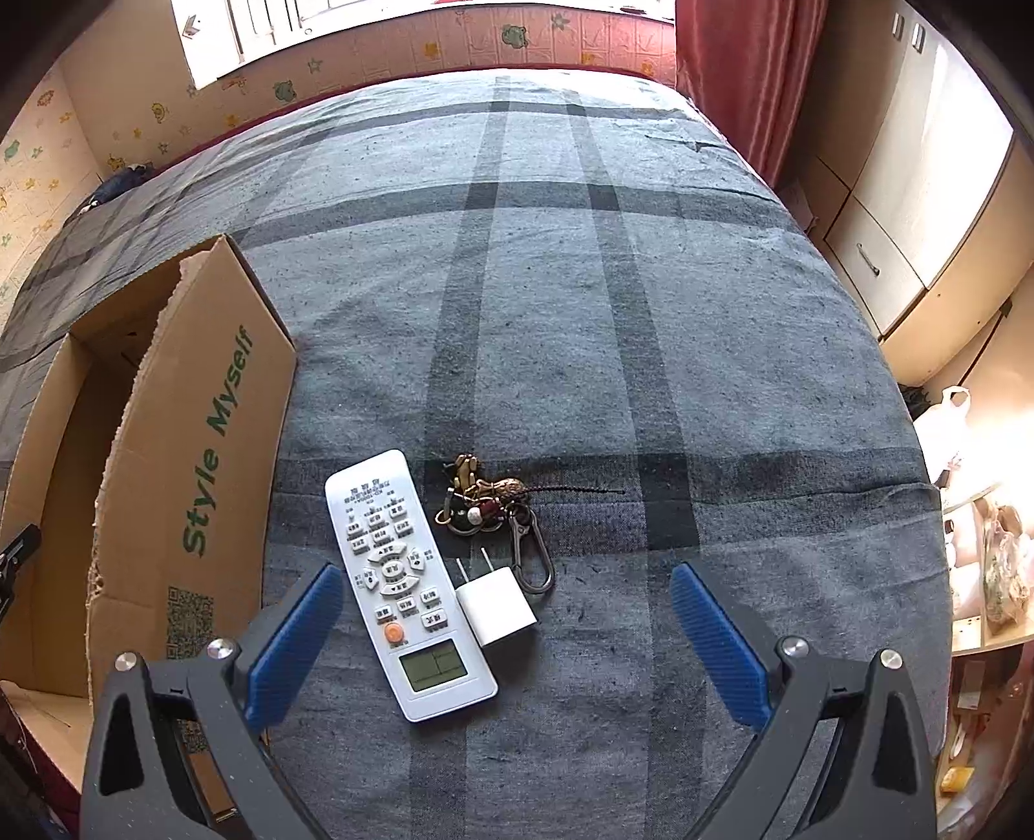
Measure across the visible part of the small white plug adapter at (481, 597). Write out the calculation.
True size ≈ 2.7 cm
Endpoints: (461, 607), (517, 581)
Apparent size = sqrt((517 - 461)^2 + (607 - 581)^2) = 62 px
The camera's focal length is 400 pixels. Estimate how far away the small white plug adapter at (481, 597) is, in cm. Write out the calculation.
Distance = focal length * true size / apparent size = 400 * 2.7 / 62 = 17.4 cm
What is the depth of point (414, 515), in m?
0.19
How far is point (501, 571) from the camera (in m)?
0.17
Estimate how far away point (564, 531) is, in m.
0.20
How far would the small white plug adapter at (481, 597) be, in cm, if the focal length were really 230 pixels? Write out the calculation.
Distance = focal length * true size / apparent size = 230 * 2.7 / 62 = 10.0 cm
